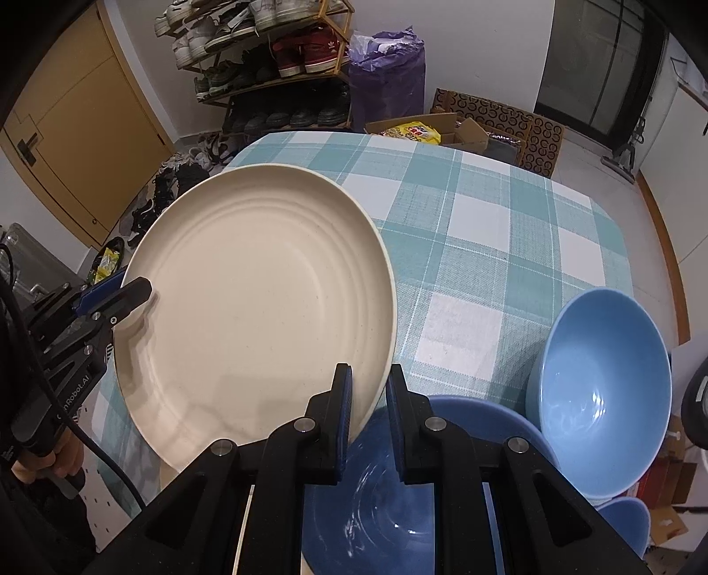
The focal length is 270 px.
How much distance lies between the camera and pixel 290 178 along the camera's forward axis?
6.05 inches

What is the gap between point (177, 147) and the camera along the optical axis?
1.363 meters

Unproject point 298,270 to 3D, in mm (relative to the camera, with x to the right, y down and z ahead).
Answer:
(-41, -22, 159)

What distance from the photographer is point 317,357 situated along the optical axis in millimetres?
143

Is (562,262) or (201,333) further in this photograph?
(562,262)

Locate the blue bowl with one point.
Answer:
(606, 403)

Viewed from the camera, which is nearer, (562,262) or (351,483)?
(351,483)

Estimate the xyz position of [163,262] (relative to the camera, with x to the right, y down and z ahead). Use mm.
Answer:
(-152, -32, 161)

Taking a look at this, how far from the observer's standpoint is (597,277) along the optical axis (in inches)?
9.96

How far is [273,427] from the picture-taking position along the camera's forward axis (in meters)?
0.133

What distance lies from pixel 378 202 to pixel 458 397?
0.854ft

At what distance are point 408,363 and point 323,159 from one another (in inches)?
12.96

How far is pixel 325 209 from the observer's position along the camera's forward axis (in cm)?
15.3

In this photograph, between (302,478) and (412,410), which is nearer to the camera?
(302,478)

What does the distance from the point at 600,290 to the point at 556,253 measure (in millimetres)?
135

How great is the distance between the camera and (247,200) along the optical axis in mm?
164

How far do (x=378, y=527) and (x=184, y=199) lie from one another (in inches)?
11.61

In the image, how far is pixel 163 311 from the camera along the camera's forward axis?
0.522 ft
